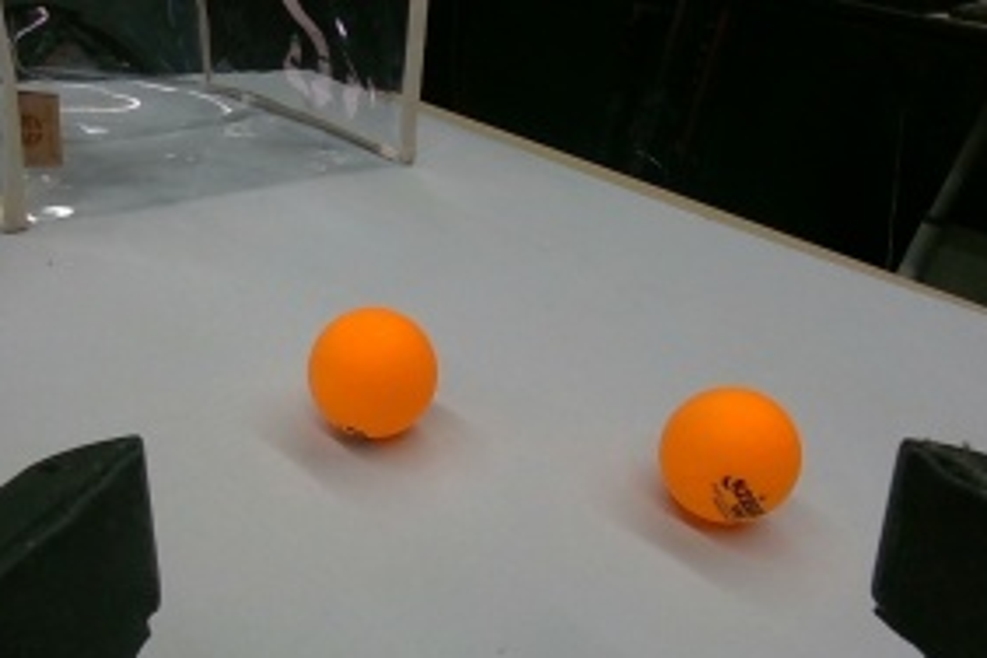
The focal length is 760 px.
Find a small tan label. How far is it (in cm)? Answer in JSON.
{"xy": [36, 103], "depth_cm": 31.6}
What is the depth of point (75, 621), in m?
0.070
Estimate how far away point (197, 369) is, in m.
0.263
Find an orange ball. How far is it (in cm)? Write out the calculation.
Position in the image: (733, 442)
Edges: (659, 455), (799, 455)
Size in pixels = 799 − 659 = 140 px
Physical size ≈ 3.8 cm
Depth = focal length × physical size ÷ size in pixels = 760 × 3.8 ÷ 140 = 20.6 cm
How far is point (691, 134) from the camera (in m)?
1.944
